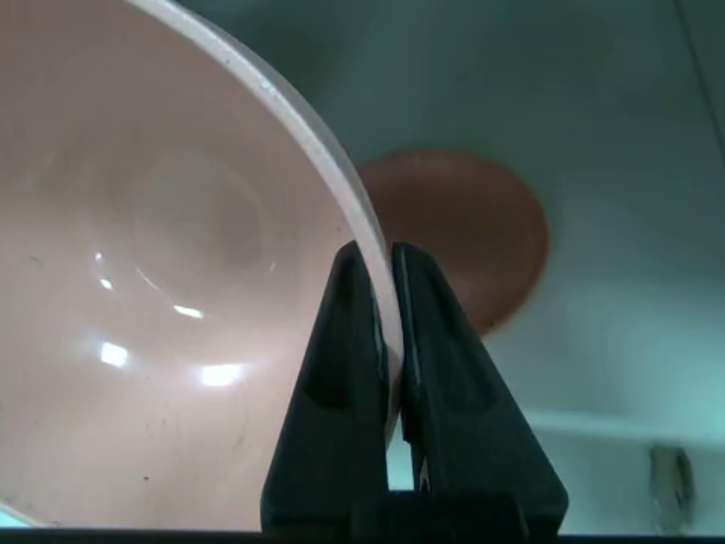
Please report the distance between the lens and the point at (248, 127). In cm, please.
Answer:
14 cm
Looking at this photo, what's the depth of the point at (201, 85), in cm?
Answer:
13 cm
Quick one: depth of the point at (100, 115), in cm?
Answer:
15 cm
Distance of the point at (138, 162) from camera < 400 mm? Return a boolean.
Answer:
true
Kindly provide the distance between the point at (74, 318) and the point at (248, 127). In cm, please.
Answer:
10 cm
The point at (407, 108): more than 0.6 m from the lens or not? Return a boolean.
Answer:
false
